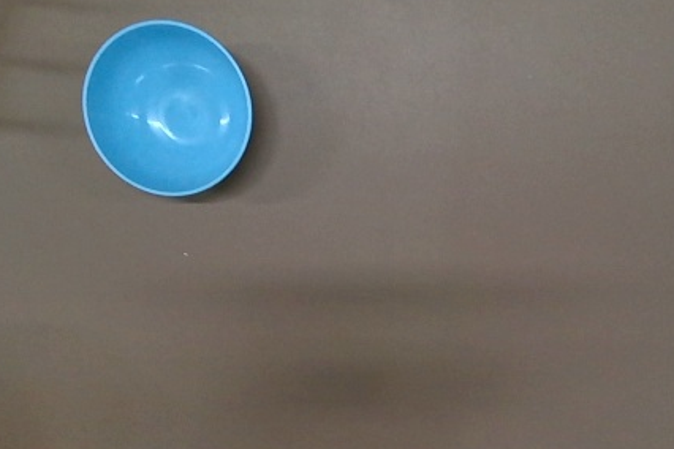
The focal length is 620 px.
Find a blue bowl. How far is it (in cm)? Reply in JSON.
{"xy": [168, 114], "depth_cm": 52.2}
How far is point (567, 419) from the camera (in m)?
0.60
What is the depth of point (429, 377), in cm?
58.9
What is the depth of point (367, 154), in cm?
54.1
